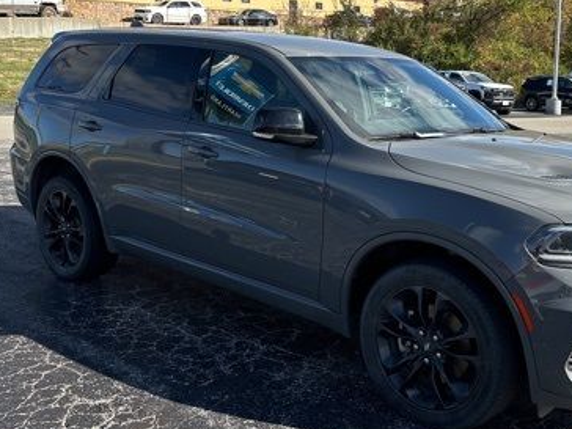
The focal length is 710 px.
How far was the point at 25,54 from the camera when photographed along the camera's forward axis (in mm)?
28436

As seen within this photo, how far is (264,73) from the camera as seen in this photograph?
386 centimetres

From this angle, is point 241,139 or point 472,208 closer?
point 472,208

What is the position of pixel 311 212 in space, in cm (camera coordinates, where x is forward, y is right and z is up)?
(343, 13, 1)

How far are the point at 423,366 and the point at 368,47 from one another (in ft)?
7.25

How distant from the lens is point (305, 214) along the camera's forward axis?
347 cm

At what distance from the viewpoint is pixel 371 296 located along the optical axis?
330 cm

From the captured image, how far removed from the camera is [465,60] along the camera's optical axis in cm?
3617

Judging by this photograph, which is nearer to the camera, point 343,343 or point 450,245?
point 450,245

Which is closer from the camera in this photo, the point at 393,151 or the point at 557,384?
the point at 557,384

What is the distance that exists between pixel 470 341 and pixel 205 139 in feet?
5.97

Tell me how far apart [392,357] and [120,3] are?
43498 mm

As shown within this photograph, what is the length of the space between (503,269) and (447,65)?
35181 millimetres

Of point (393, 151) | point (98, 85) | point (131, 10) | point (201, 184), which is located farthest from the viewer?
point (131, 10)

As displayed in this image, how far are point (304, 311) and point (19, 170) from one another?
117 inches

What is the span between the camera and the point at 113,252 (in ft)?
15.9

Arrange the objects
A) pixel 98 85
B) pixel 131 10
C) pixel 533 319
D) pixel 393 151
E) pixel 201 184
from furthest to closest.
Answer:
pixel 131 10, pixel 98 85, pixel 201 184, pixel 393 151, pixel 533 319

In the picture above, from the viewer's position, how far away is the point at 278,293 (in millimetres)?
3678

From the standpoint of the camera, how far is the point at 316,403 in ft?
11.3

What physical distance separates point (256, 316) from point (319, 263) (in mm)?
1208

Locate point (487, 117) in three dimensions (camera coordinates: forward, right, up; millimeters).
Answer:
(4252, 1223, 590)

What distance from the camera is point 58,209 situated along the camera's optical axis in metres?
5.20

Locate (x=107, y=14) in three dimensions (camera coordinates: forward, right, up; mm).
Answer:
(42346, -10584, 11868)
